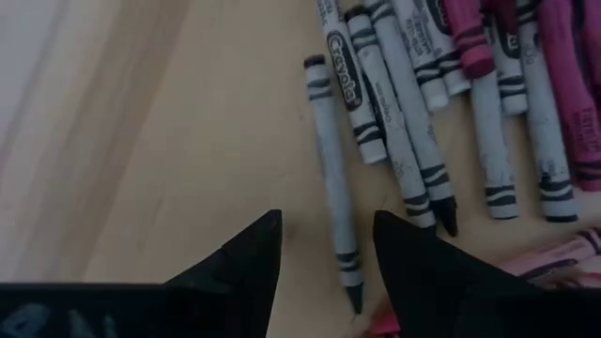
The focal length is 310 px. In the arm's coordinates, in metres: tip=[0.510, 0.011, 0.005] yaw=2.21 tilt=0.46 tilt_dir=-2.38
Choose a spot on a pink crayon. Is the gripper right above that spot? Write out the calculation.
Pink crayon: pixel (474, 50)
Going straight down, the gripper lands at: (331, 224)
Gap right in the image ≈ 0.046 m
Gap up in the image ≈ 0.055 m
Image right, in the arm's axes = (cos(yaw), sin(yaw)) = (cos(2.21), sin(2.21)) = (-0.597, 0.803)
Image up, in the arm's axes = (-sin(yaw), cos(yaw)) = (-0.803, -0.597)
Move = gap right × image right + gap up × image up = 0.046 × (-0.597, 0.803) + 0.055 × (-0.803, -0.597) = (-0.072, 0.004) m
Goal = tip + move = (0.510, 0.011) + (-0.072, 0.004) = (0.438, 0.015) m
Length of the move = √((-0.072)² + 0.004²) = 0.072 m
Lined up (within 0.02 m)? 0.072 ≥ 0.02, so no
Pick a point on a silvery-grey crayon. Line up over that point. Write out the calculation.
Silvery-grey crayon: pixel (366, 130)
Going straight down, the gripper lands at: (331, 224)
Gap right in the image ≈ 0.013 m
Gap up in the image ≈ 0.033 m
Image right, in the arm's axes = (cos(yaw), sin(yaw)) = (cos(2.21), sin(2.21)) = (-0.597, 0.803)
Image up, in the arm's axes = (-sin(yaw), cos(yaw)) = (-0.803, -0.597)
Move = gap right × image right + gap up × image up = 0.013 × (-0.597, 0.803) + 0.033 × (-0.803, -0.597) = (-0.034, -0.009) m
Goal = tip + move = (0.510, 0.011) + (-0.034, -0.009) = (0.476, 0.002) m
Length of the move = √((-0.034)² + (-0.009)²) = 0.035 m
Lined up before the move (within 0.02 m)? 0.035 ≥ 0.02, so no
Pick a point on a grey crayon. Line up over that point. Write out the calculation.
Grey crayon: pixel (560, 207)
Going straight down, the gripper lands at: (331, 224)
Gap right in the image ≈ 0.076 m
Gap up in the image ≈ 0.006 m
Image right, in the arm's axes = (cos(yaw), sin(yaw)) = (cos(2.21), sin(2.21)) = (-0.597, 0.803)
Image up, in the arm's axes = (-sin(yaw), cos(yaw)) = (-0.803, -0.597)
Move = gap right × image right + gap up × image up = 0.076 × (-0.597, 0.803) + 0.006 × (-0.803, -0.597) = (-0.050, 0.057) m
Goal = tip + move = (0.510, 0.011) + (-0.050, 0.057) = (0.460, 0.068) m
Length of the move = √((-0.050)² + 0.057²) = 0.076 m
Lined up before the move (within 0.02 m)? 0.076 ≥ 0.02, so no
